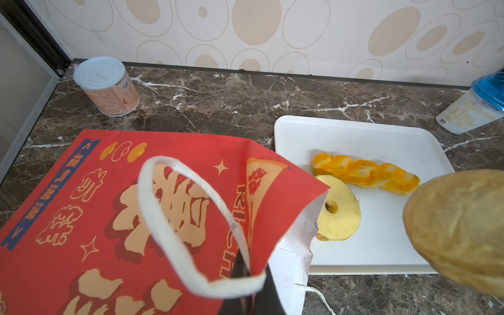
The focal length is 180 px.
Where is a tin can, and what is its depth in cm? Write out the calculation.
Pixel: (102, 77)
Edge pixels: (91, 100), (125, 71)
Apparent size = √((125 − 91)² + (100 − 71)²) = 45 px
True size ≈ 7.3 cm
Depth = focal length × true size ÷ apparent size = 180 × 7.3 ÷ 45 = 29.2 cm
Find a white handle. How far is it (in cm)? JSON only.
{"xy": [233, 288], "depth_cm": 6.6}
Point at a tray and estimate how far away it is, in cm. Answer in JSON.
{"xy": [378, 251], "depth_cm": 28.5}
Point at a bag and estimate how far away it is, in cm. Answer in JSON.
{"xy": [92, 193], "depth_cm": 18.5}
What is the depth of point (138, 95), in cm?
35.9
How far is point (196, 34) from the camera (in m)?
0.392
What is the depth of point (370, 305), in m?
0.253
